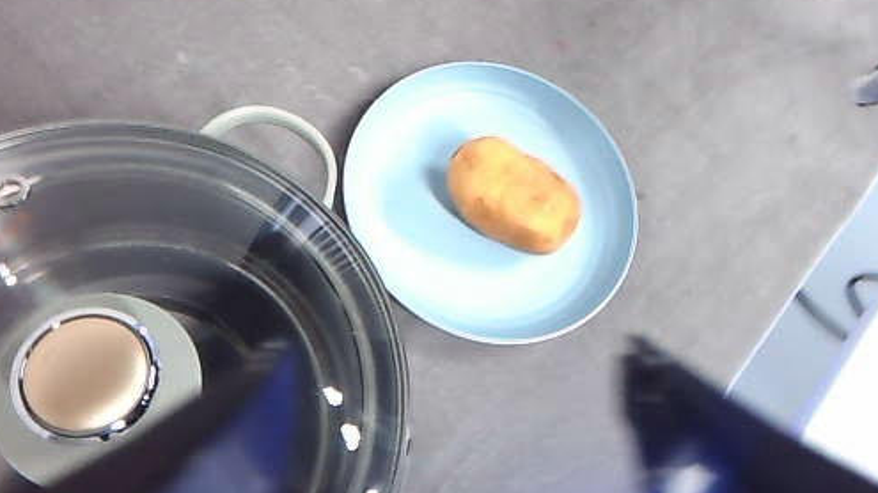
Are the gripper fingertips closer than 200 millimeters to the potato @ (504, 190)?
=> no
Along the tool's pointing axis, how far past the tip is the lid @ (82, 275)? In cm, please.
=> The lid @ (82, 275) is 22.8 centimeters ahead.
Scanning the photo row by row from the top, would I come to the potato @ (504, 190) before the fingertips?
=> Yes.
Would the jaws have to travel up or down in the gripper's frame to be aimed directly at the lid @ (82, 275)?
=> In the gripper frame, the vertical direction toward the lid @ (82, 275) is down.
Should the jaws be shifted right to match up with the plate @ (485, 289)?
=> yes
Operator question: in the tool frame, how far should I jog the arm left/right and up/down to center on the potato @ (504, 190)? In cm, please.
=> It's 3.0 centimeters to the right and 9.7 centimeters down.
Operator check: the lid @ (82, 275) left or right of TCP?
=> For the lid @ (82, 275), it's left.
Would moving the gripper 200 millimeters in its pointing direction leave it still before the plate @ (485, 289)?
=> yes
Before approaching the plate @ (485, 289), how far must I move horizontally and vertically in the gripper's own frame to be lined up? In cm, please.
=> The alignment correction needed for the plate @ (485, 289) in the end effector's frame is 1.8 centimeters to the right and 16.4 centimeters down.
